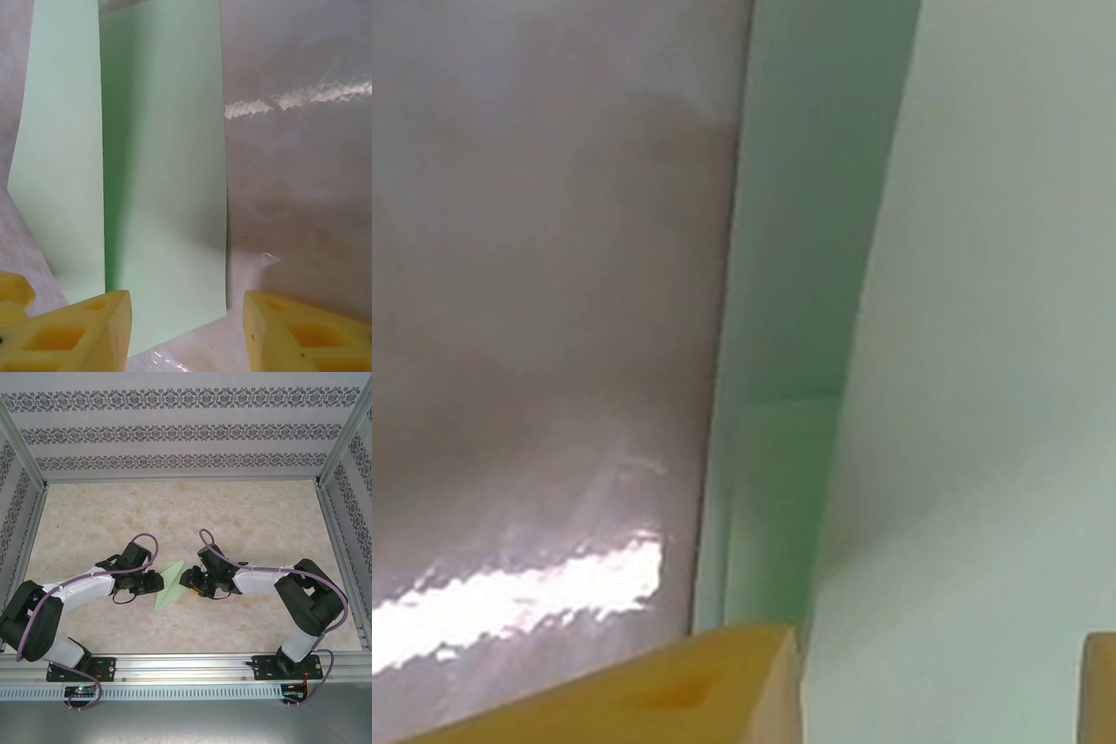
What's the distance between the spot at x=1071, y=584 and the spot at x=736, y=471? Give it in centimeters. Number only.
4.4
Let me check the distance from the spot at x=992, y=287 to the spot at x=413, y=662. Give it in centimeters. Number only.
6.3
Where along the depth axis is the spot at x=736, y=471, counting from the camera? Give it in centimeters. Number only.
12.6
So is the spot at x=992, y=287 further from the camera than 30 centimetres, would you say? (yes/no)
No
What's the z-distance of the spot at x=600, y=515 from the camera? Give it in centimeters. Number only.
12.3
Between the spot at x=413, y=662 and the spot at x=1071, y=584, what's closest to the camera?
spot at x=413, y=662
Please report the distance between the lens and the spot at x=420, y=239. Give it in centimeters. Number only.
10.9
